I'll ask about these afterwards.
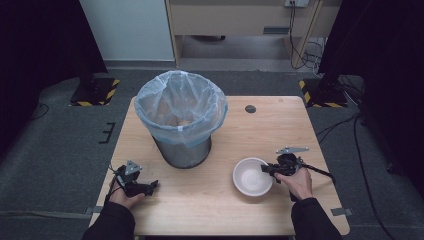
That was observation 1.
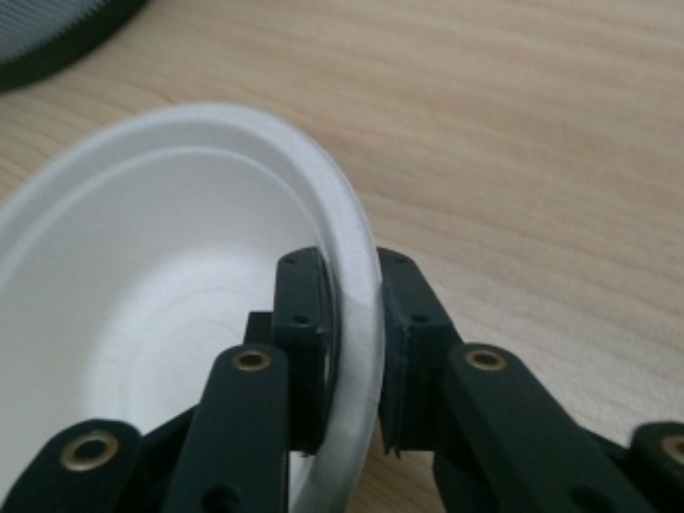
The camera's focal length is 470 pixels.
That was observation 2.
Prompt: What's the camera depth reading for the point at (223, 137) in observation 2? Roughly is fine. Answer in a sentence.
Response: The scene depth at the point at (223, 137) in observation 2 is 13 cm.

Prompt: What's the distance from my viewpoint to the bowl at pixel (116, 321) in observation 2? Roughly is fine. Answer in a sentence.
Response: Measured from the camera, the bowl at pixel (116, 321) in observation 2 is 15 cm away.

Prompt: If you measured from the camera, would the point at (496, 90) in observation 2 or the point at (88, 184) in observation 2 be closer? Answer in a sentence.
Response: Between the point at (496, 90) in observation 2 and the point at (88, 184) in observation 2, the one more in the foreground is the point at (88, 184) in observation 2.

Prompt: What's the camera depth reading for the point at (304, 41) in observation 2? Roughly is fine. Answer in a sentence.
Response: The distance from the camera to the point at (304, 41) in observation 2 is 20 cm.

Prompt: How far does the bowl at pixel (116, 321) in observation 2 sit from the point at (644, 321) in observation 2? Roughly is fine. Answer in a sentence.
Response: The 3D distance between the point at (644, 321) in observation 2 and the bowl at pixel (116, 321) in observation 2 comes to 16 cm.

